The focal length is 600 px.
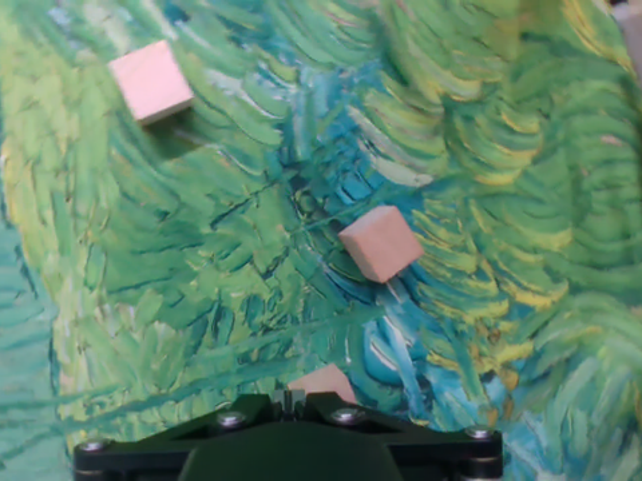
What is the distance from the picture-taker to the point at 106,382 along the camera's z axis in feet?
1.044

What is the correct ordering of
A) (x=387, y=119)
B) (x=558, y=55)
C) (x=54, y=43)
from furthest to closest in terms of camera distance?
(x=558, y=55) → (x=387, y=119) → (x=54, y=43)

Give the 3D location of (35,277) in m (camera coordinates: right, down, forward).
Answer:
(-0.147, 0.019, 0.306)

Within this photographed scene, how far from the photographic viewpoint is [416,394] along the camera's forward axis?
359mm

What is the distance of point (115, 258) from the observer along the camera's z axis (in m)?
0.315

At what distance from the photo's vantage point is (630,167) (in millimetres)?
372

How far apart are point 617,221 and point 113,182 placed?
296 mm

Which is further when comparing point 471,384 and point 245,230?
point 471,384

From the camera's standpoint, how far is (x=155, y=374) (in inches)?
12.75

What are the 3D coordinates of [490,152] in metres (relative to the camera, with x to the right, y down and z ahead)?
(0.099, -0.051, 0.358)

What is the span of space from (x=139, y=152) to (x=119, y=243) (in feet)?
0.161

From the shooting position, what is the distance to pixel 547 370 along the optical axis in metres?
0.376

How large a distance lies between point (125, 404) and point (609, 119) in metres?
0.323

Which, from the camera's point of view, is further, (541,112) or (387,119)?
(541,112)

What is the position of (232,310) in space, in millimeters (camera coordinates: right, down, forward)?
(-49, 39, 331)

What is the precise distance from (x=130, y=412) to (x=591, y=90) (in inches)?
12.72

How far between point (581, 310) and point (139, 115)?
0.283 meters

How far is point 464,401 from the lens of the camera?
1.192ft

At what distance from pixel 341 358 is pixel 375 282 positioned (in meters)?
0.048

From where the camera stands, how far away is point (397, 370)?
355 mm

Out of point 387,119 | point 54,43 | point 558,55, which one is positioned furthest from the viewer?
point 558,55

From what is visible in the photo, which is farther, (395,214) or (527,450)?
(527,450)

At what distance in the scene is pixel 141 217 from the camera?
1.037 ft
